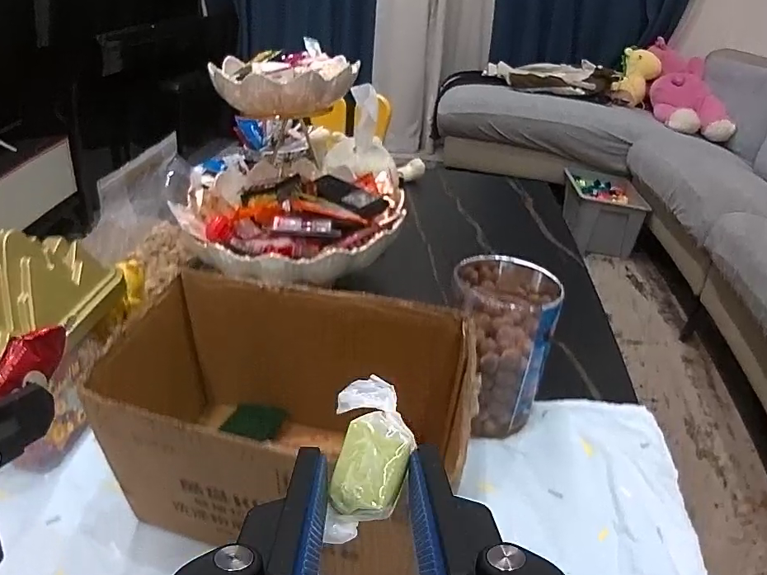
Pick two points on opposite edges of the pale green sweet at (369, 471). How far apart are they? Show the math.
Actual size ~ 2.7 cm
Edges: (356, 515), (387, 412)
Apparent size = sqrt((387 - 356)**2 + (515 - 412)**2) = 108 px
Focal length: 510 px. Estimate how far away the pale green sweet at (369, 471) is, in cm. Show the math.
Distance from the camera = focal length * actual size / apparent size = 510 * 2.7 / 108 = 12.8 cm
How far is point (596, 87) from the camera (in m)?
1.89
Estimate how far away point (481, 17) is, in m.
2.22
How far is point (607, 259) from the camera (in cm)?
163.9
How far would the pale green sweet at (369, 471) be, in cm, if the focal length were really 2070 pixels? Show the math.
Distance from the camera = focal length * actual size / apparent size = 2070 * 2.7 / 108 = 51.8 cm
